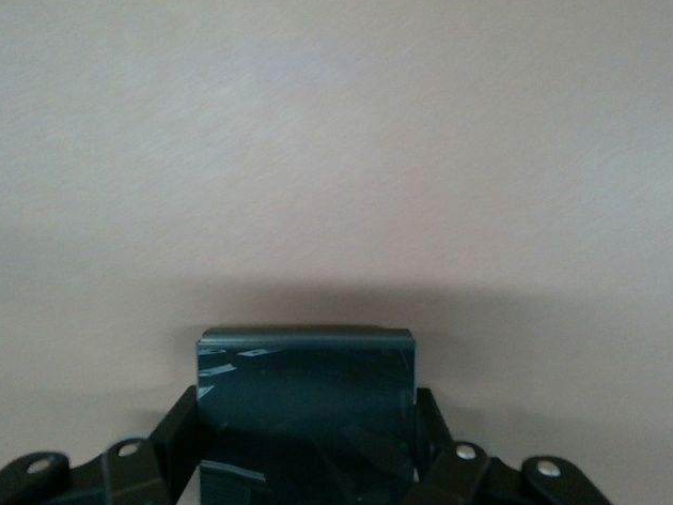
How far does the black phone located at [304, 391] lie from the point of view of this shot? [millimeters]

About 136 millimeters.

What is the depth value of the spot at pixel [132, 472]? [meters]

The camera is 0.101 meters from the spot at pixel [132, 472].

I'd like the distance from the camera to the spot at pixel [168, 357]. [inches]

The camera is 6.0 inches from the spot at pixel [168, 357].

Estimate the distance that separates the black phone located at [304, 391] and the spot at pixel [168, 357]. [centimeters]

roughly 5.5 centimeters

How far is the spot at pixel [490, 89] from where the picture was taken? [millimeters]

It's 153 millimeters away.

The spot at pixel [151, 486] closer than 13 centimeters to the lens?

yep

